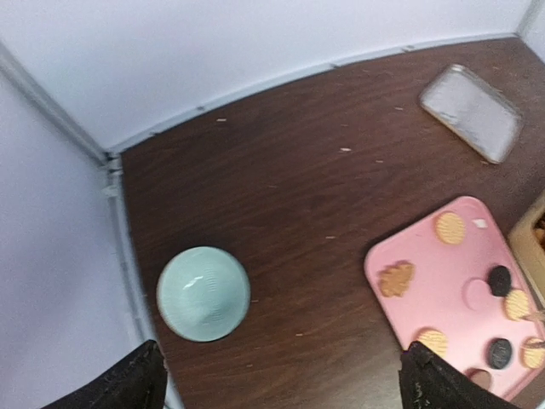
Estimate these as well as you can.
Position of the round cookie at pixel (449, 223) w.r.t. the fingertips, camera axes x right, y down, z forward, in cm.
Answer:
(23.9, -3.9, 26.7)
